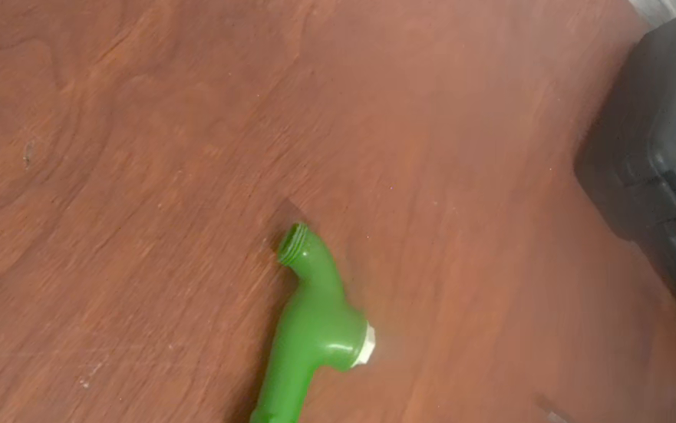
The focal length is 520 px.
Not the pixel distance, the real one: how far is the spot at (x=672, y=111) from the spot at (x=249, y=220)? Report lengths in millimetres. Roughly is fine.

291

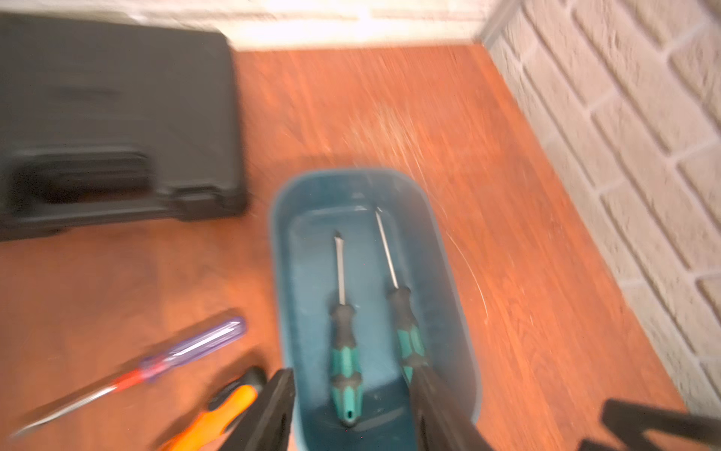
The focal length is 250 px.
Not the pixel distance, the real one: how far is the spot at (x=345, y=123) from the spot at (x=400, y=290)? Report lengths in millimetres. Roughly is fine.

231

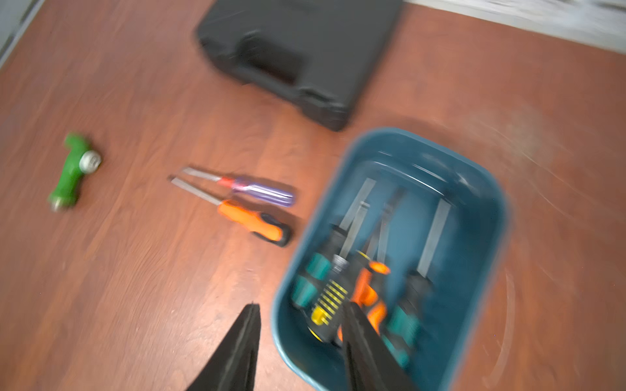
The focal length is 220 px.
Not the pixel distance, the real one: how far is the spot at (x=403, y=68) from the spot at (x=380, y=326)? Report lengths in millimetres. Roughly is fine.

318

